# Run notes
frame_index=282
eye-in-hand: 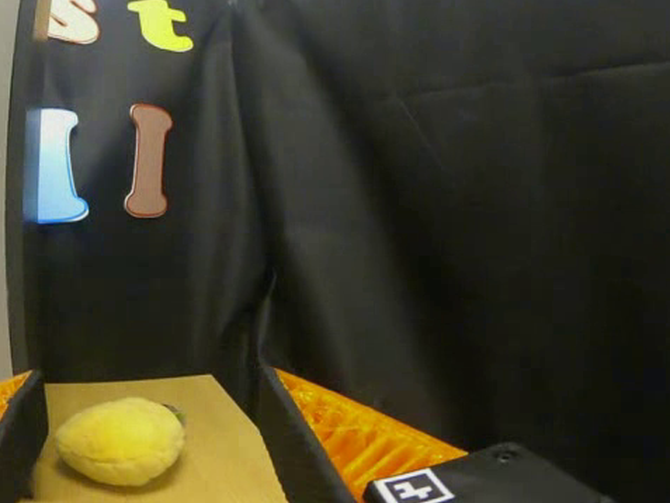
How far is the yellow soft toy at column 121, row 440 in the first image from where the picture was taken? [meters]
0.509 meters.

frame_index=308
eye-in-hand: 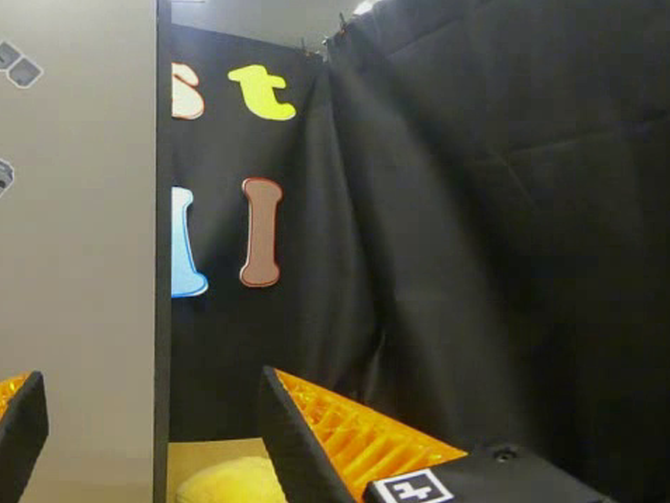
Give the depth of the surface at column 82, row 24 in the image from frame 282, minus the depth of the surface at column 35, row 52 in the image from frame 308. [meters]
0.426 meters.

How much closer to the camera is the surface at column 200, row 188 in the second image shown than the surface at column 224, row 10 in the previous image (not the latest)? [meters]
0.175 meters.

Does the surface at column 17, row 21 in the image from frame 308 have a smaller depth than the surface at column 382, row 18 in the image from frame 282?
Yes.

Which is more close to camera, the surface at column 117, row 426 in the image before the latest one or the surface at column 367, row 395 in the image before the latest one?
The surface at column 117, row 426 in the image before the latest one.

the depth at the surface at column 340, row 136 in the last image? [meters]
1.274 meters.

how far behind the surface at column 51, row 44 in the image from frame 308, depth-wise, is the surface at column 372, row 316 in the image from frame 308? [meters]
0.854 meters.

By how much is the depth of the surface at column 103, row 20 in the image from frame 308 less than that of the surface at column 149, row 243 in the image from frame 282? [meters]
0.574 meters.

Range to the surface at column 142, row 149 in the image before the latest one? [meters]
0.893 meters.

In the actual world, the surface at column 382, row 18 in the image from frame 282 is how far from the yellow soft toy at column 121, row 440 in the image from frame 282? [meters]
1.006 meters.

